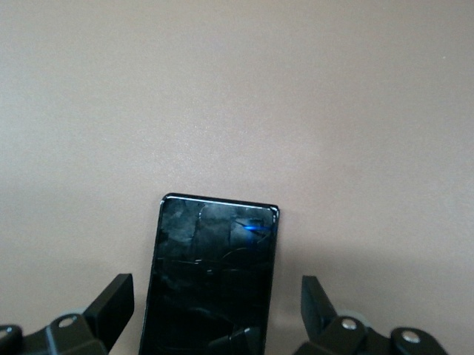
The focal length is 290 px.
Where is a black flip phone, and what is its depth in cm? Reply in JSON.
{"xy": [208, 299], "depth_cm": 16.4}
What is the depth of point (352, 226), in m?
0.18
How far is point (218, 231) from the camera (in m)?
0.17
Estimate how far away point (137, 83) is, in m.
0.19
